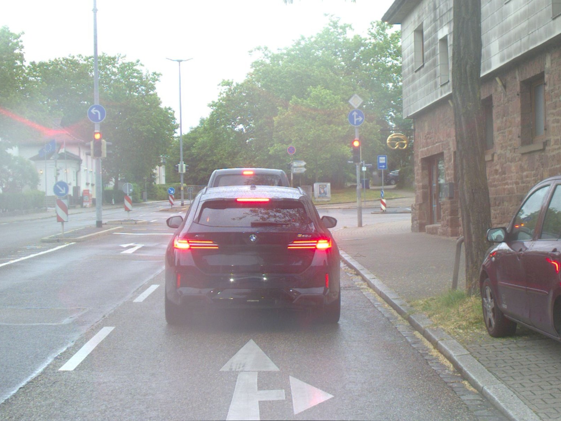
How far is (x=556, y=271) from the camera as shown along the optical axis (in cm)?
837

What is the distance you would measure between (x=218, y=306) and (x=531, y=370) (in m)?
3.94

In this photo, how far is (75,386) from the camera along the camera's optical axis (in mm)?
9151

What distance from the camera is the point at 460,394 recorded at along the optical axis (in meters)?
8.80

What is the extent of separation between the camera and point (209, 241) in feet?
40.1

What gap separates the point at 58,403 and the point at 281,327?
4.30 meters

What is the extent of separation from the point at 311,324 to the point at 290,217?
1114 millimetres

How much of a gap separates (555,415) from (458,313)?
4.44m

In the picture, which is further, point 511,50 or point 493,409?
point 511,50

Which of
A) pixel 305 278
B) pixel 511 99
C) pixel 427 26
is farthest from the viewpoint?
pixel 427 26

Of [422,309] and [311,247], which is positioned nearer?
[311,247]

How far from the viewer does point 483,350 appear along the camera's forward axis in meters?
10.3

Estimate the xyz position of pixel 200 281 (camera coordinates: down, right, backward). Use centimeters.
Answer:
(72, -81, -1220)

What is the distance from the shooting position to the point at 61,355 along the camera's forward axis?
35.2 ft

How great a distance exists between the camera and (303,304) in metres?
12.1

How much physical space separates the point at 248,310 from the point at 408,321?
6.70 ft

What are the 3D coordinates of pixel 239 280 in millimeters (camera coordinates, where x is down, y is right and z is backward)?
(699, -413, -12095)

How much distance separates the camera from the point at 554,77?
843 inches

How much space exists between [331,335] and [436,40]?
19278mm

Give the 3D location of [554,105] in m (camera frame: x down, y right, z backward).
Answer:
(-1.86, 4.88, -21.42)

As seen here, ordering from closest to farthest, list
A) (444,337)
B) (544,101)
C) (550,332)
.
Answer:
(550,332) → (444,337) → (544,101)

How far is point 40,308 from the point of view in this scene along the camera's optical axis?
14679mm

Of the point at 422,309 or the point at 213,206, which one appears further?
the point at 422,309
